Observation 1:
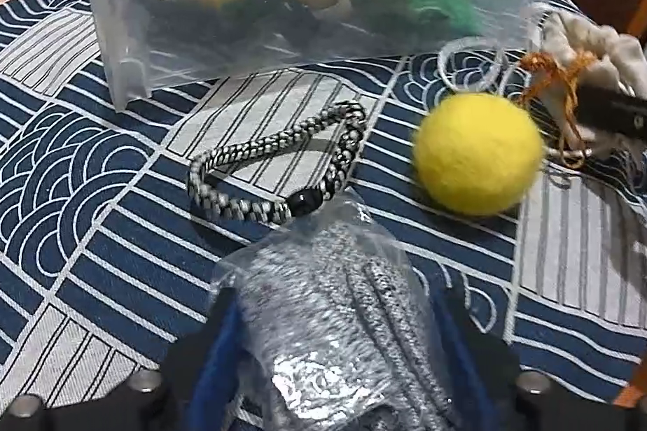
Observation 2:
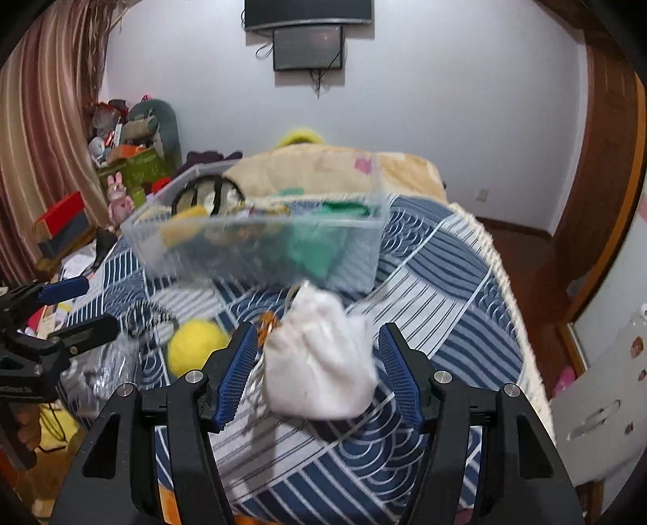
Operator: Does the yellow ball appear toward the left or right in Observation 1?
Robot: right
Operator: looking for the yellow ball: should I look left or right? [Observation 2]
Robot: left
